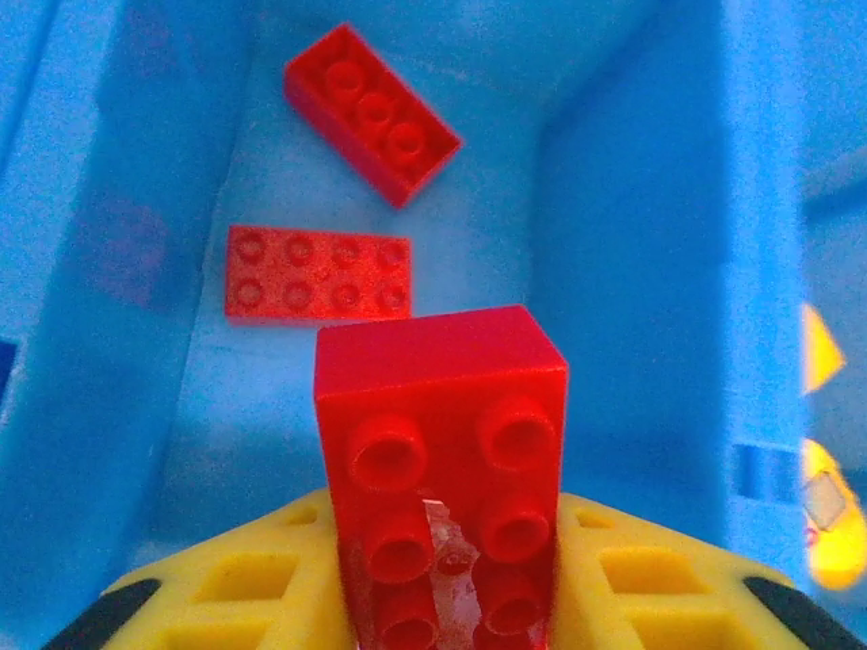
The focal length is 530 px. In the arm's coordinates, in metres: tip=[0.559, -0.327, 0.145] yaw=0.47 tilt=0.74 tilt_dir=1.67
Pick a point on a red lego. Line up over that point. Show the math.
Red lego: pixel (339, 84)
Going straight down, the gripper lands at: (447, 525)
Error right in the picture ≈ -0.015 m
Error up in the picture ≈ 0.147 m
Picture right, in the arm's axes = (cos(yaw), sin(yaw)) = (cos(0.47), sin(0.47)) = (0.892, 0.453)
Picture up, in the arm's axes = (-sin(yaw), cos(yaw)) = (-0.453, 0.892)
Move = error right · picture right + error up · picture up = -0.015 · (0.892, 0.453) + 0.147 · (-0.453, 0.892) = (-0.080, 0.124) m
New position = tip + move = (0.559, -0.327) + (-0.080, 0.124) = (0.479, -0.203) m
Length of the move = √((-0.080)² + 0.124²) = 0.148 m
Lined up before moving (within 0.02 m)? 0.148 ≥ 0.02, so no
